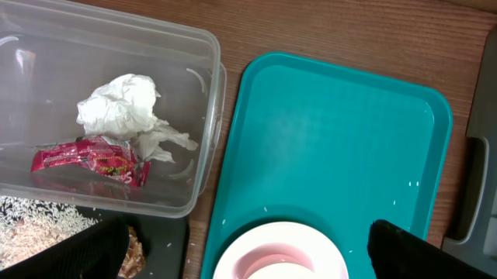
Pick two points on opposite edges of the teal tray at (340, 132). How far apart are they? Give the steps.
Physical size ≈ 30.4 cm
Edge pixels: (224, 161), (432, 209)
Size in the image = √((432 − 224)² + (209 − 161)²) = 213 px
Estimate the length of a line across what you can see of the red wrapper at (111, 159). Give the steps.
Physical size ≈ 12.5 cm
Edge pixels: (41, 150), (149, 165)
Size in the image = √((149 − 41)² + (165 − 150)²) = 109 px
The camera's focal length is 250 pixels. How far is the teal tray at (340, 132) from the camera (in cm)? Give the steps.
Distance from the camera = focal length × physical size ÷ size in the image = 250 × 30.4 ÷ 213 = 35.7 cm
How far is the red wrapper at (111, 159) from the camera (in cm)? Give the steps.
Distance from the camera = focal length × physical size ÷ size in the image = 250 × 12.5 ÷ 109 = 28.7 cm
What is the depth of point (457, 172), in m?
0.37
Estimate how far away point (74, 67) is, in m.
0.33
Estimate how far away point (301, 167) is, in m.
0.35
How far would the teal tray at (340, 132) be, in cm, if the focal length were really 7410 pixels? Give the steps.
Distance from the camera = focal length × physical size ÷ size in the image = 7410 × 30.4 ÷ 213 = 1057.6 cm
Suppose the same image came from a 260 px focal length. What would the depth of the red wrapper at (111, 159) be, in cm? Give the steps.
Distance from the camera = focal length × physical size ÷ size in the image = 260 × 12.5 ÷ 109 = 29.8 cm
